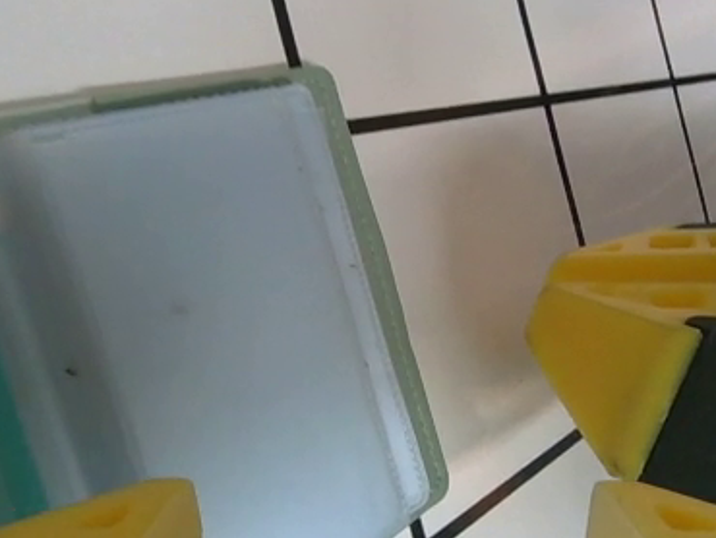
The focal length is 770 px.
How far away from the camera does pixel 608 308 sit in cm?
14.3

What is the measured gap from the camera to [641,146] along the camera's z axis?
28.1 cm

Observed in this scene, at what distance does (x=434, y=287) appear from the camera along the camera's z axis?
0.636ft

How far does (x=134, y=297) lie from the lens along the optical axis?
132 mm

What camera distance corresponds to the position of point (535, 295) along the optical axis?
223 mm

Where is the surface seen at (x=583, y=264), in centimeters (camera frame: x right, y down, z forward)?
(5.1, -0.1, 17.1)

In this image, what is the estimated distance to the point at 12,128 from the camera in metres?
0.127

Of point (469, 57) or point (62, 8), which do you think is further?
point (469, 57)

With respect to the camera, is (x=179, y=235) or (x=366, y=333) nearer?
(x=179, y=235)

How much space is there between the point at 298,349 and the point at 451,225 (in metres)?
0.066

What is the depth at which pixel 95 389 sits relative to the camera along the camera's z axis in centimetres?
12.5

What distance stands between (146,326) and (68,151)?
3.2cm

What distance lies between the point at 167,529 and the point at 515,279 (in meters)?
0.150

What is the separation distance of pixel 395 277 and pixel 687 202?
0.565ft

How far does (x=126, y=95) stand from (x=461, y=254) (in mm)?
97

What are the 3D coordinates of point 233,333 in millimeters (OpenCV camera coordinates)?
(-23, 12, 144)

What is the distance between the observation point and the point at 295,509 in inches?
5.86

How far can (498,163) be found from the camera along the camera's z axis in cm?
21.9

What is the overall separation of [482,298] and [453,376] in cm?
2.4

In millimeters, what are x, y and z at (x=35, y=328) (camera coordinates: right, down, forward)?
(-50, 9, 120)

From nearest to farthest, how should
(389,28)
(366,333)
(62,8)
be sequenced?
(62,8)
(366,333)
(389,28)

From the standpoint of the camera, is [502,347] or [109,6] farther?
[502,347]

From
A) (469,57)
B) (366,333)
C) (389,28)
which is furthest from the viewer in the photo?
(469,57)
